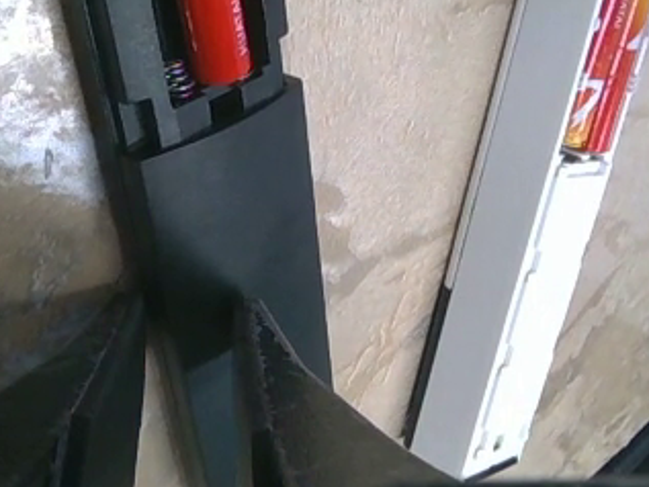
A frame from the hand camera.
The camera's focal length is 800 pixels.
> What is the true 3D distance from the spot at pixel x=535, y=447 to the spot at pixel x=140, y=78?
Looks like 0.239 m.
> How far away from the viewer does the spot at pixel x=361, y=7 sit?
I'd say 0.161 m.
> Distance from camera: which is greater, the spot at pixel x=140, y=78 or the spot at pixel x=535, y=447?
The spot at pixel x=535, y=447 is the farther one.
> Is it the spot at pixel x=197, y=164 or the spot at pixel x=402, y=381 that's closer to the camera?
The spot at pixel x=197, y=164 sits closer.
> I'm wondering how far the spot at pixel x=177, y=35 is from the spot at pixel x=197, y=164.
Approximately 0.022 m.
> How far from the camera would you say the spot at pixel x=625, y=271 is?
0.303 m from the camera.
